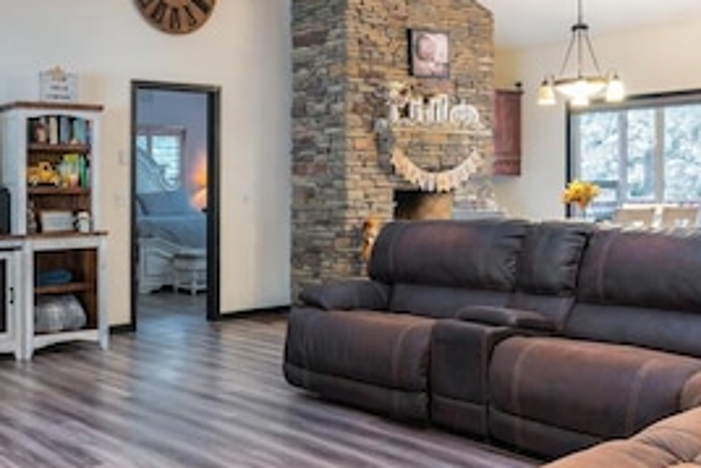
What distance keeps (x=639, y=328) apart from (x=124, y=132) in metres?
4.13

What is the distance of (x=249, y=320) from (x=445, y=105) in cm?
270

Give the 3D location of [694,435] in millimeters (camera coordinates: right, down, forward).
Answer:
(942, 551, 2961)

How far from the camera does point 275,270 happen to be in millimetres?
8354

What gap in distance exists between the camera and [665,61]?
9270mm

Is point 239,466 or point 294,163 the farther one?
point 294,163

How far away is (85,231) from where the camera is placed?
646cm

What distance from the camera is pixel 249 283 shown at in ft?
26.6

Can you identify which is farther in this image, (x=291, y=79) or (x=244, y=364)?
(x=291, y=79)

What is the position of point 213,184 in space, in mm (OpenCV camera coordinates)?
(-1178, -422, 7785)

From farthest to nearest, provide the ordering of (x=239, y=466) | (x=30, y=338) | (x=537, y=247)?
(x=30, y=338) → (x=537, y=247) → (x=239, y=466)

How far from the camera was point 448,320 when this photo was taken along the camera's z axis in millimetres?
4869

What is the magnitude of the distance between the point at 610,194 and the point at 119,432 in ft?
22.1

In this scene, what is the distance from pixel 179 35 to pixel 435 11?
2567mm

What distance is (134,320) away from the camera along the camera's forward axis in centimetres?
725

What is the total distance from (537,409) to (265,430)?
1.27 meters

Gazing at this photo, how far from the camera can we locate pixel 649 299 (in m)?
4.59

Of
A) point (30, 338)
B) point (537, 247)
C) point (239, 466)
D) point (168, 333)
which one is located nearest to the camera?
point (239, 466)

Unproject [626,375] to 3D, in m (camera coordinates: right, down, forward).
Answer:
(1.07, 0.54, 4.10)

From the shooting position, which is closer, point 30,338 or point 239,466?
point 239,466

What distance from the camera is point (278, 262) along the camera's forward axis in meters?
8.38

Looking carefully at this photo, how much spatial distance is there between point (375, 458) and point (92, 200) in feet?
10.4

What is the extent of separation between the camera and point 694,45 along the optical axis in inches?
358
